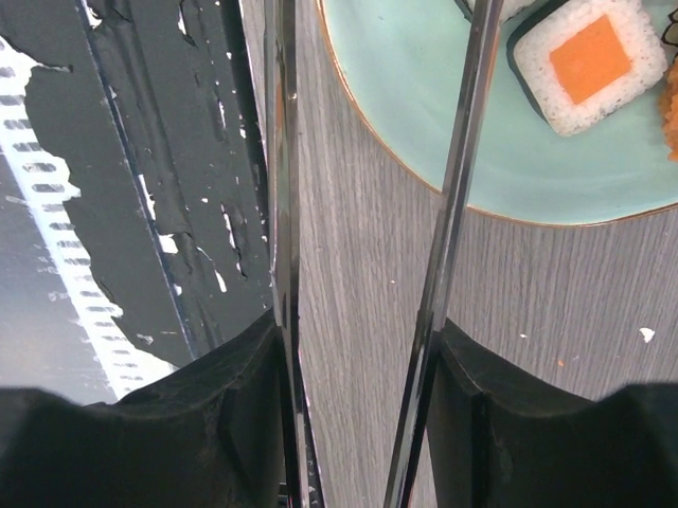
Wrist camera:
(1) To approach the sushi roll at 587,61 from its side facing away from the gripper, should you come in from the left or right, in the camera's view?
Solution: Right.
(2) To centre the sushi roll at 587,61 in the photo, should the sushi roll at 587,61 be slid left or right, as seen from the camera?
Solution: Left.
